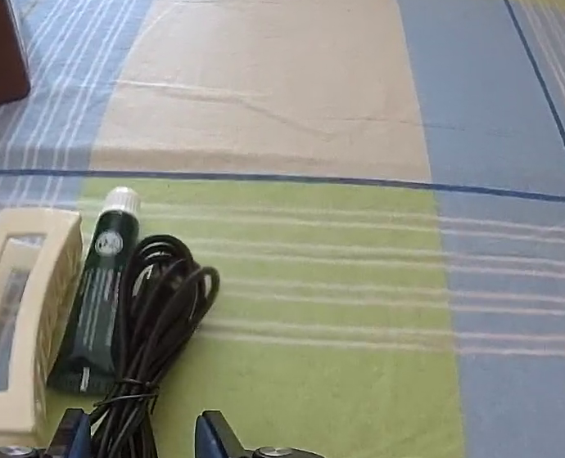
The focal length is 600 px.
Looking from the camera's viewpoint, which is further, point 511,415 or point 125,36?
point 125,36

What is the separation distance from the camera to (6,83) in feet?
0.892

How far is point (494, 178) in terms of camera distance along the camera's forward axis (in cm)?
26.4

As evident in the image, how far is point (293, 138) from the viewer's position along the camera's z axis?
0.271 meters

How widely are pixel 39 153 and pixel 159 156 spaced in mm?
56

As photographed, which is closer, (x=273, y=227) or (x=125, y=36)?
(x=273, y=227)

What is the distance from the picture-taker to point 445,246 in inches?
9.35

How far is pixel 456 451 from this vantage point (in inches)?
7.25

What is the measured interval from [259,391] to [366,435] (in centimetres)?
3.8

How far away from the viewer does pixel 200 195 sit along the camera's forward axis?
24.7cm

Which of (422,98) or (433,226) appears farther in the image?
(422,98)

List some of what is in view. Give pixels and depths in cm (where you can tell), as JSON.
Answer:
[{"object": "dark green tube", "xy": [99, 319], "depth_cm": 19.5}, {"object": "coiled black cable", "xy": [144, 368]}]

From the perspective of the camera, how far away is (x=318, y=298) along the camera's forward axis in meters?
0.219

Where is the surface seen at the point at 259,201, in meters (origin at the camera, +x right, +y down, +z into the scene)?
(-0.009, -0.011, 0.247)

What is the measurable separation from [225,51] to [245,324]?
6.44 inches

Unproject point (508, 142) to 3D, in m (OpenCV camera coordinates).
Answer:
(0.111, -0.042, 0.280)

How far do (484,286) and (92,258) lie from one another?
0.147 meters

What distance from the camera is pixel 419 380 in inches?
7.87
